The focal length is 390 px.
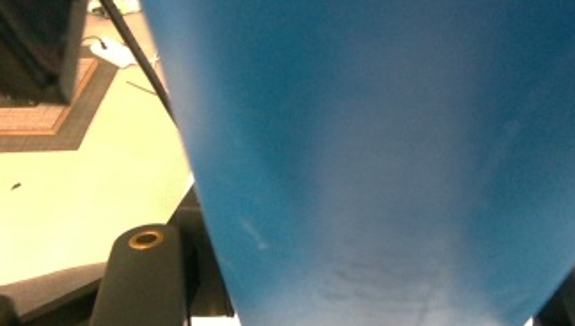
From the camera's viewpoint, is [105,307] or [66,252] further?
[66,252]

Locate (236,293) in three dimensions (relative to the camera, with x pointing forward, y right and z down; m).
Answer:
(0.075, -0.009, 0.025)

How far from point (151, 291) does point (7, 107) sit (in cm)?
162.3

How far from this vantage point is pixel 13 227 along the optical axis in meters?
1.04

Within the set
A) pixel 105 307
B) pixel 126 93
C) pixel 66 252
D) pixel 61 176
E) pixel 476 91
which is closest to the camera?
pixel 476 91

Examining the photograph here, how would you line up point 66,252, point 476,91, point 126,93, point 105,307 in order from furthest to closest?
point 126,93 → point 66,252 → point 105,307 → point 476,91

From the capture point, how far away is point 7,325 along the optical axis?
0.06 metres

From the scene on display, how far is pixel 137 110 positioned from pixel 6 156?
402 millimetres

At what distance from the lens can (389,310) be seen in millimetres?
66

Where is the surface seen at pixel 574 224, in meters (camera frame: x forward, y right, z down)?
(0.051, 0.039, 0.008)

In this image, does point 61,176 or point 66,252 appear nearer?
point 66,252

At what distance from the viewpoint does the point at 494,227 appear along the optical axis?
5.1 cm

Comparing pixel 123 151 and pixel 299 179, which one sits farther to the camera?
pixel 123 151

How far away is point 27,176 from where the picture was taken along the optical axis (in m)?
1.16

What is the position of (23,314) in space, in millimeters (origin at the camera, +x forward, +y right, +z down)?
(67, -44, 25)

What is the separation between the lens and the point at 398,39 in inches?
1.36

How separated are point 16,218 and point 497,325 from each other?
125.3cm

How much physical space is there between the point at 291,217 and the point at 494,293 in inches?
1.49

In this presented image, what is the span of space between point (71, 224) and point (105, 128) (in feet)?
1.17

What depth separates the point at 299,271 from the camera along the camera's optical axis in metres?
0.06

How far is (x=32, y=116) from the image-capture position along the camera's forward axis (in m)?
1.33

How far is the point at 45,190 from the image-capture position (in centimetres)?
111.9
